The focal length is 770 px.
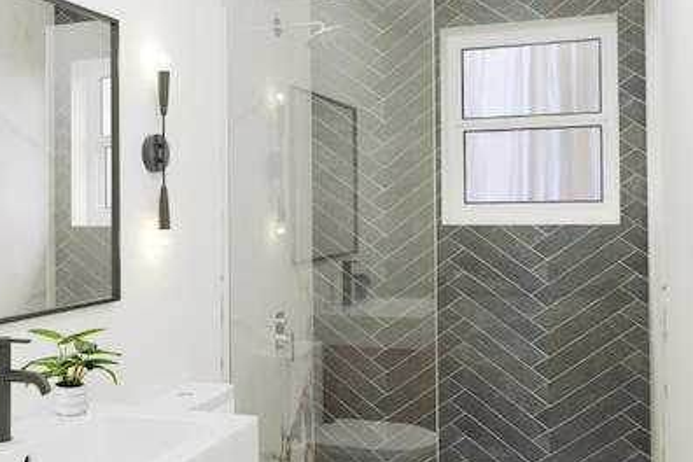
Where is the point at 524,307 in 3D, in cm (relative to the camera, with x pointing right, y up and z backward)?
(84, -36, -368)

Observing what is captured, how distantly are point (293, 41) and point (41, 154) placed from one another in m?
1.30

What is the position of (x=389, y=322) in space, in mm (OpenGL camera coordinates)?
(167, -357, -3046)

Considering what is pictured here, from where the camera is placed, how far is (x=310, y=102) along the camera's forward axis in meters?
3.02

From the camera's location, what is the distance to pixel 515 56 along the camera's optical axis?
3.78 m

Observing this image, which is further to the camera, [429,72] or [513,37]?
[513,37]

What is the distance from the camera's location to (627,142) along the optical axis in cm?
352

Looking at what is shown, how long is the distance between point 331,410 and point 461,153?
149 centimetres

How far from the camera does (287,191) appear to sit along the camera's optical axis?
10.1 feet

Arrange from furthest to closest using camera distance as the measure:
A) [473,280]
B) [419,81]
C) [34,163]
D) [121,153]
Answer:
1. [473,280]
2. [419,81]
3. [121,153]
4. [34,163]

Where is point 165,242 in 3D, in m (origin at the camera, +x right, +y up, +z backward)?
(-0.63, -0.04, -2.69)

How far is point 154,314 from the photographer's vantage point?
8.62 ft

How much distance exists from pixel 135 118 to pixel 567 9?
6.97 feet

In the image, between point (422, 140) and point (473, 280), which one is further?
point (473, 280)

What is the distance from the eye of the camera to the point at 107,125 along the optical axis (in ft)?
7.70

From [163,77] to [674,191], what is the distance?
5.40ft

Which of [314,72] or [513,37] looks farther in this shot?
[513,37]

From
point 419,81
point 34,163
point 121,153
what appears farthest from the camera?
point 419,81

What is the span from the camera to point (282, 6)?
3152mm

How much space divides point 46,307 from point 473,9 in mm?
2495

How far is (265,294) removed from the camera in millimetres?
3121

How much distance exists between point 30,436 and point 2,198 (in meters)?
0.59

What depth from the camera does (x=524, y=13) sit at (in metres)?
3.64
